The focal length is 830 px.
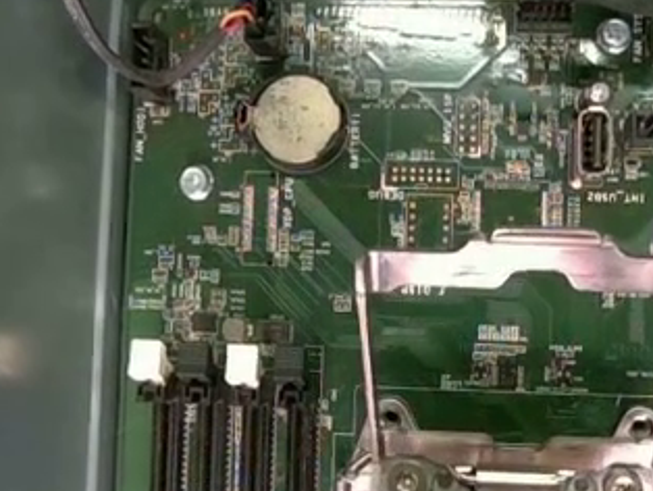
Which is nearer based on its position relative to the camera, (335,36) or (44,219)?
(44,219)

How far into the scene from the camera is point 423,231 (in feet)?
0.608

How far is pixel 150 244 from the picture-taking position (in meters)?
0.196

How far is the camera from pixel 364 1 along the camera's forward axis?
0.192 meters

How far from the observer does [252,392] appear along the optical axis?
17.8 centimetres

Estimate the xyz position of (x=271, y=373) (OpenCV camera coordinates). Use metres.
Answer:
(-0.011, 0.027, 0.178)

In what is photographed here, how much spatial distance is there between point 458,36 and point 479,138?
0.95 inches

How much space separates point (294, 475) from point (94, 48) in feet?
0.326

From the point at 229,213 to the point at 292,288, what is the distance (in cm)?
2.3

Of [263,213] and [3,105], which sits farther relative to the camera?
[263,213]

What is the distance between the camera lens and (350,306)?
0.613 feet

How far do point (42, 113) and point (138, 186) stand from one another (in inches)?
1.38

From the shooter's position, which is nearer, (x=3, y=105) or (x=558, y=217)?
(x=3, y=105)

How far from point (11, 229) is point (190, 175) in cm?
4.7

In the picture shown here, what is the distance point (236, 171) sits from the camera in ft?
0.636

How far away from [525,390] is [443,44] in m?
0.080

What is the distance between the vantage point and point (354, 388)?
0.186 m

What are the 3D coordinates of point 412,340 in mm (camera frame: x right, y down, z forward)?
(20, 21, 184)

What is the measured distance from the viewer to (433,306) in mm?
184

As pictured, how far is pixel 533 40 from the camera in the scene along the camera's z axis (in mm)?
185

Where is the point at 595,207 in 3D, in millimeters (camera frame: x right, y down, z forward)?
(60, -9, 180)
